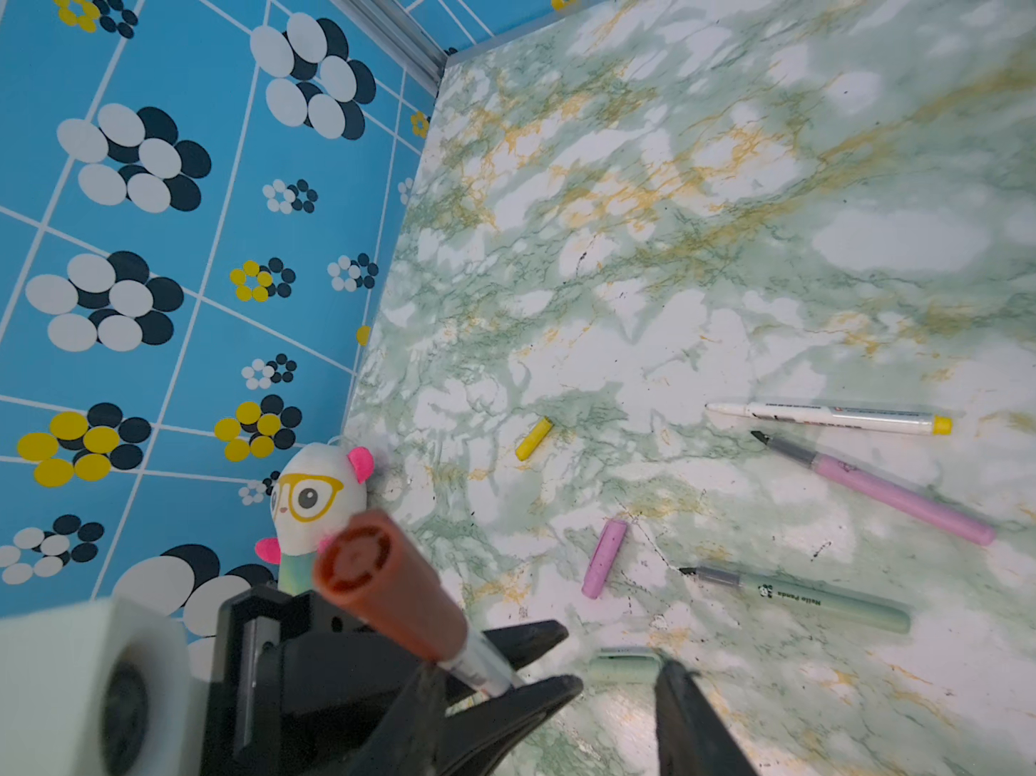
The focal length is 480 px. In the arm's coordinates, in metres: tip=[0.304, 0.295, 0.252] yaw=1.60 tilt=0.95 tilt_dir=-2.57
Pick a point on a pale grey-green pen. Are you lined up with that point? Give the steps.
Pale grey-green pen: pixel (808, 600)
Going straight down, the gripper lands at: (778, 620)
Gap right in the picture ≈ 0.018 m
Gap up in the picture ≈ 0.011 m
Picture right, in the arm's axes = (cos(yaw), sin(yaw)) = (cos(1.60), sin(1.60)) = (-0.029, 1.000)
Picture up, in the arm's axes = (-sin(yaw), cos(yaw)) = (-1.000, -0.029)
Move = gap right * picture right + gap up * picture up = 0.018 * (-0.029, 1.000) + 0.011 * (-1.000, -0.029) = (-0.012, 0.018) m
New position = tip + move = (0.304, 0.295) + (-0.012, 0.018) = (0.292, 0.313) m
Distance to move = sqrt((-0.012)^2 + 0.018^2) = 0.022 m
Lined up (within 0.02 m)? 0.022 >= 0.02, so no
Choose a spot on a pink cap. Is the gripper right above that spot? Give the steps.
Pink cap: pixel (605, 557)
Going straight down, the gripper lands at: (778, 620)
Gap right in the picture ≈ -0.107 m
Gap up in the picture ≈ 0.035 m
Picture right, in the arm's axes = (cos(yaw), sin(yaw)) = (cos(1.60), sin(1.60)) = (-0.029, 1.000)
Picture up, in the arm's axes = (-sin(yaw), cos(yaw)) = (-1.000, -0.029)
Move = gap right * picture right + gap up * picture up = -0.107 * (-0.029, 1.000) + 0.035 * (-1.000, -0.029) = (-0.032, -0.108) m
New position = tip + move = (0.304, 0.295) + (-0.032, -0.108) = (0.272, 0.187) m
Distance to move = sqrt((-0.032)^2 + (-0.108)^2) = 0.113 m
Lined up (within 0.02 m)? 0.113 >= 0.02, so no
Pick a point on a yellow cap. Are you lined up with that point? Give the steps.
Yellow cap: pixel (534, 436)
Going straight down, the gripper lands at: (778, 620)
Gap right in the picture ≈ -0.170 m
Gap up in the picture ≈ 0.130 m
Picture right, in the arm's axes = (cos(yaw), sin(yaw)) = (cos(1.60), sin(1.60)) = (-0.029, 1.000)
Picture up, in the arm's axes = (-sin(yaw), cos(yaw)) = (-1.000, -0.029)
Move = gap right * picture right + gap up * picture up = -0.170 * (-0.029, 1.000) + 0.130 * (-1.000, -0.029) = (-0.125, -0.174) m
New position = tip + move = (0.304, 0.295) + (-0.125, -0.174) = (0.179, 0.121) m
Distance to move = sqrt((-0.125)^2 + (-0.174)^2) = 0.214 m
Lined up (within 0.02 m)? 0.214 >= 0.02, so no
